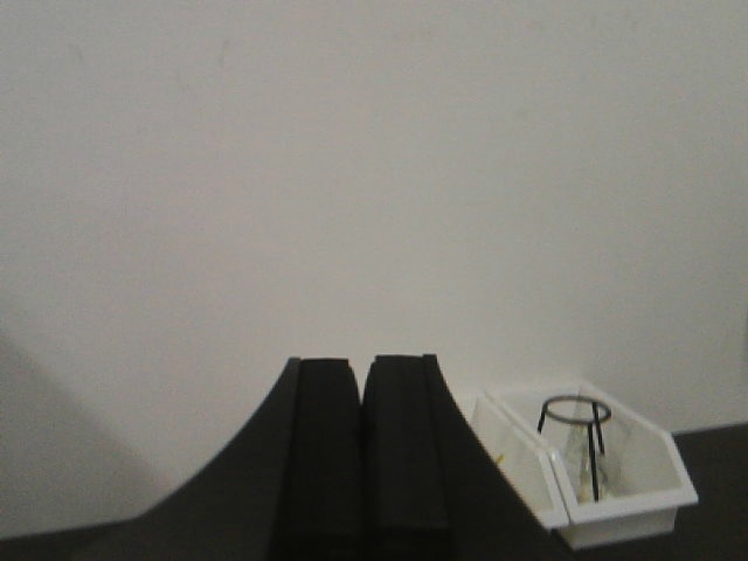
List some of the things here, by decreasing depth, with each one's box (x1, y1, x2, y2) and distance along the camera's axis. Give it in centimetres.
black wire stand: [538, 395, 611, 501]; 73.9 cm
white plastic bin: [491, 381, 698, 549]; 69.7 cm
white plastic bin: [471, 396, 569, 529]; 68.8 cm

